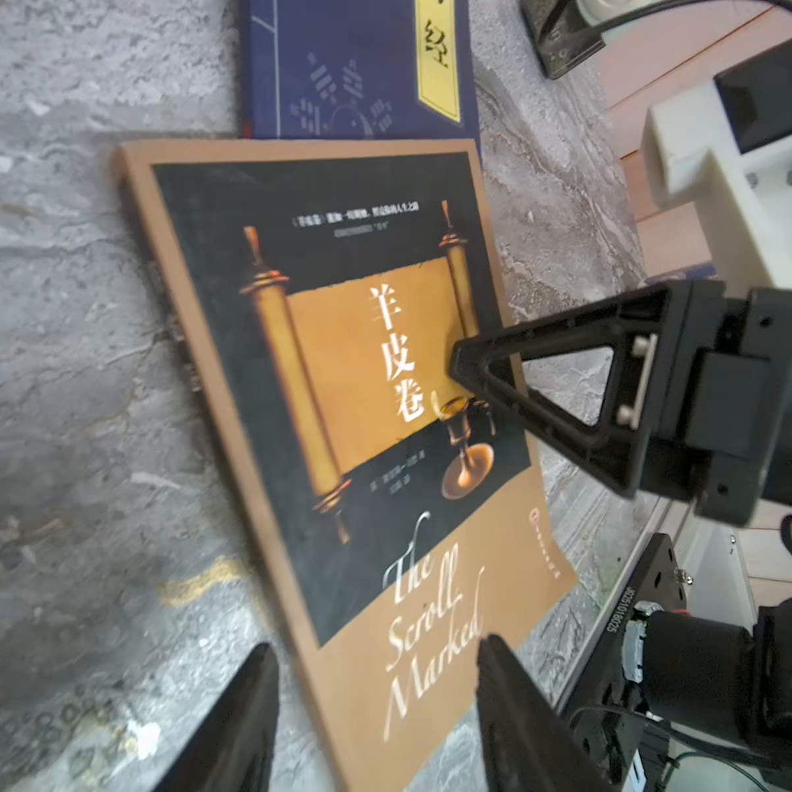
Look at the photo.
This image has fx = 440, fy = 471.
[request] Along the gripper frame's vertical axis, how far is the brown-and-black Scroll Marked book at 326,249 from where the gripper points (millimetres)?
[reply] Up 63 millimetres
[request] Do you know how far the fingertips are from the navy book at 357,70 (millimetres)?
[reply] About 195 millimetres
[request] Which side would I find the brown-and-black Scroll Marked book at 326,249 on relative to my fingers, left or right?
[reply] Left
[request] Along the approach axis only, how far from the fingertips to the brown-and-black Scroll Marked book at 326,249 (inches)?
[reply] About 3.9 inches
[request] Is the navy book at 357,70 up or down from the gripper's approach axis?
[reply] Up
